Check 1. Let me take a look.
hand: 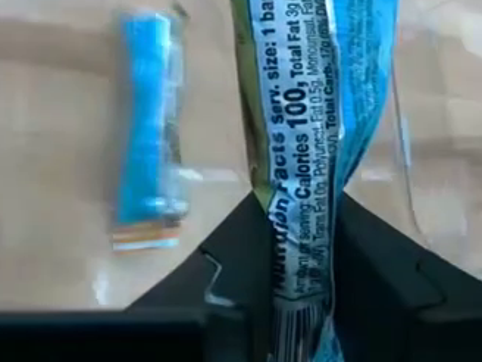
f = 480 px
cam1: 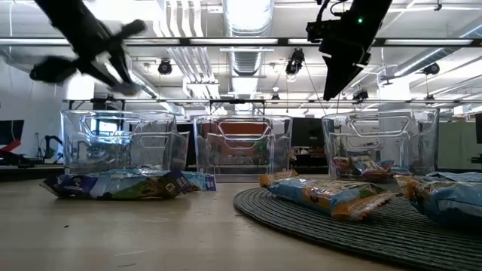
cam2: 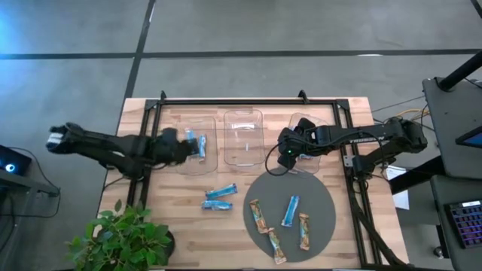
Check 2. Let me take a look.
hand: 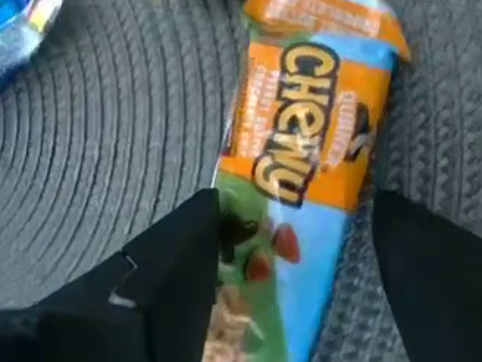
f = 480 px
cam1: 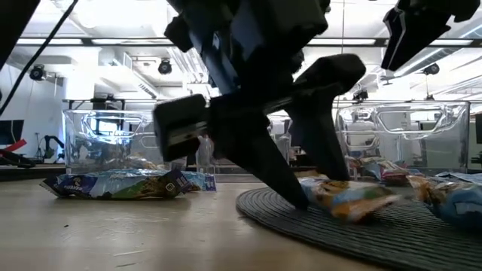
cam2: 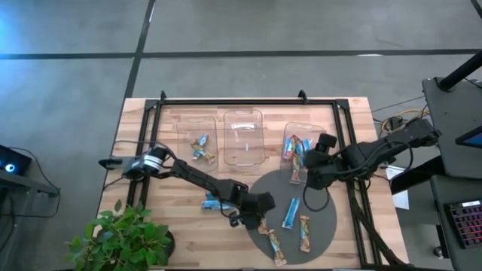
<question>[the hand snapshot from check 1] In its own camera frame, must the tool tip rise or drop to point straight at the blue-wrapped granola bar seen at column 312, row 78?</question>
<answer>For the fingers to point right at the blue-wrapped granola bar seen at column 312, row 78, the wrist-cam view says move up.</answer>
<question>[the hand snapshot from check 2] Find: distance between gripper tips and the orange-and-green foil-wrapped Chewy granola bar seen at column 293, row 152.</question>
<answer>From the fingertips, the distance to the orange-and-green foil-wrapped Chewy granola bar seen at column 293, row 152 comes to 15 millimeters.</answer>
